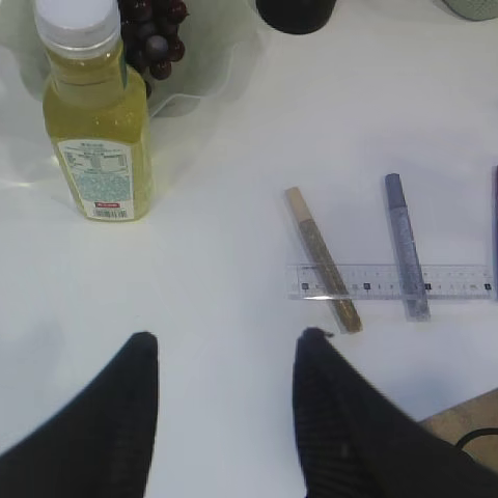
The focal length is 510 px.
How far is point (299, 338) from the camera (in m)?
0.397
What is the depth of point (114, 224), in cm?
41.9
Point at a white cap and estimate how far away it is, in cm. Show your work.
Pixel: (77, 28)
Edge pixels: (37, 29), (119, 29)
Size in pixels = 119 - 37 = 82 px
True size ~ 3.8 cm
Distance = focal length * true size / size in pixels = 510 * 3.8 / 82 = 23.6 cm
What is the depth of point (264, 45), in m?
0.506
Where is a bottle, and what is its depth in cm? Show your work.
Pixel: (95, 101)
Edge pixels: (44, 113), (146, 105)
Size in pixels = sqrt((146 - 44)**2 + (113 - 105)**2) = 102 px
True size ~ 6.0 cm
Distance = focal length * true size / size in pixels = 510 * 6.0 / 102 = 30.0 cm
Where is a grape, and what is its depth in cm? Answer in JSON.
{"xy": [160, 70], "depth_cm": 42.4}
